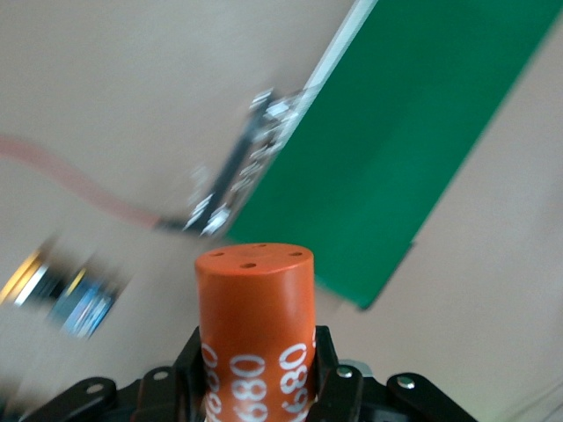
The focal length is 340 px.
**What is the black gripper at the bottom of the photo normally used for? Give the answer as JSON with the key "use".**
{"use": "grasping and holding objects"}

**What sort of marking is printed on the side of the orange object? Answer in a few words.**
White digits, such as 0 and 8

**Determine whether pixel <429, 179> or the orange cylinder located at <255, 326> is closer to the camera. Answer in JSON.**
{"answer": "orange cylinder located at <255, 326>"}

**Need depth of pixel <399, 162> from the camera. Report lengths in mm. Answer in JSON.**
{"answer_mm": 286}

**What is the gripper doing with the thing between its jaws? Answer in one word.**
Holding

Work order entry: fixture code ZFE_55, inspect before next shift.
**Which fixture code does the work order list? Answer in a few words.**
ZFE_55

